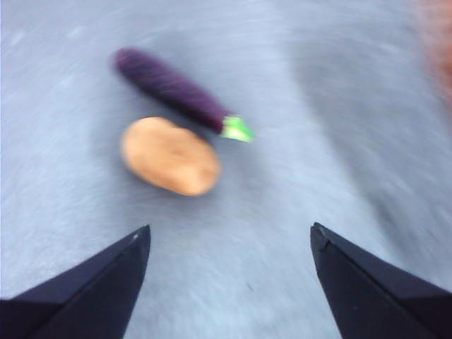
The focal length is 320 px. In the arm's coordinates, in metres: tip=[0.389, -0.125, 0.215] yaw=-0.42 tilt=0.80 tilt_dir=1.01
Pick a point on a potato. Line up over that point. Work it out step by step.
Potato: at (169, 156)
Spot straight below the gripper: (203, 282)
Gap right in the picture ≈ -0.038 m
Gap up in the picture ≈ 0.105 m
Picture right, in the arm's axes = (cos(yaw), sin(yaw)) = (cos(-0.42), sin(-0.42)) = (0.913, -0.408)
Picture up, in the arm's axes = (-sin(yaw), cos(yaw)) = (0.408, 0.913)
Move = gap right × picture right + gap up × picture up = -0.038 × (0.913, -0.408) + 0.105 × (0.408, 0.913) = (0.008, 0.111) m
Target = tip + move = (0.389, -0.125) + (0.008, 0.111) = (0.397, -0.014) m
Distance to move = √(0.008² + 0.111²) = 0.111 m
Lined up already (within 0.02 m)? 0.111 ≥ 0.02, so no
